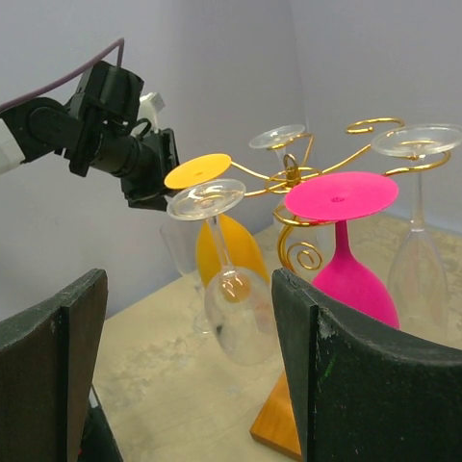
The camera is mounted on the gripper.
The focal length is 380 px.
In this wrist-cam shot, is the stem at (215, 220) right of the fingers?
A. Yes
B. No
A

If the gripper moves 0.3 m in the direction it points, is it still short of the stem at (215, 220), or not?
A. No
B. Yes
A

